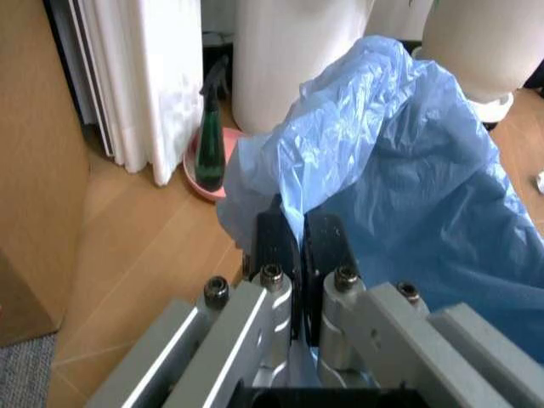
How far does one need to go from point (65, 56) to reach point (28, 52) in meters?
0.23

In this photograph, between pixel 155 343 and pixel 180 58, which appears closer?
pixel 155 343

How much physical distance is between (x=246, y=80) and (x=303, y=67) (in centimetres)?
16.5

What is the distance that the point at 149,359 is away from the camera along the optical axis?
0.07 metres

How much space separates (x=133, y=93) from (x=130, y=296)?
11.97 inches

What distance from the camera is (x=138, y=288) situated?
515mm

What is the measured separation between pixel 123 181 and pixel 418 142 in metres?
0.63

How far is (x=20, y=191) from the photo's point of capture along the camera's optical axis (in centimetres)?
36.8

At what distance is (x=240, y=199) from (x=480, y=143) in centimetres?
18.4

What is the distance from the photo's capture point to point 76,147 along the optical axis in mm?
559

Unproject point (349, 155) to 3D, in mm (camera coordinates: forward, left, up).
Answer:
(140, -42, 19)

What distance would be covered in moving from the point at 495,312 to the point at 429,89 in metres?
0.14

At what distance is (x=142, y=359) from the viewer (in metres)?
0.07

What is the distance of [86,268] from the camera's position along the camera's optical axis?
0.52 meters

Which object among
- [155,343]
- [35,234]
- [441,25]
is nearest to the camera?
[155,343]

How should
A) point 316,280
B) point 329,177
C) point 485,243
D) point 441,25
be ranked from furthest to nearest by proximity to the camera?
point 441,25 → point 485,243 → point 329,177 → point 316,280

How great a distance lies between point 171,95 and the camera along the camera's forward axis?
1.979 feet

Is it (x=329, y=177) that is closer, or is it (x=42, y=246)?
(x=329, y=177)

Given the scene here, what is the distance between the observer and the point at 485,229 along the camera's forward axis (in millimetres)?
212

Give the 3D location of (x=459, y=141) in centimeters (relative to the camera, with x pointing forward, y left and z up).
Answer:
(19.9, -14.0, 3.4)

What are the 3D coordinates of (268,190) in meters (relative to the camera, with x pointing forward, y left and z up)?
(0.113, 0.000, 0.004)

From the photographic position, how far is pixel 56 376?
424 mm

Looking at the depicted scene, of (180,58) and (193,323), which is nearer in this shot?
(193,323)
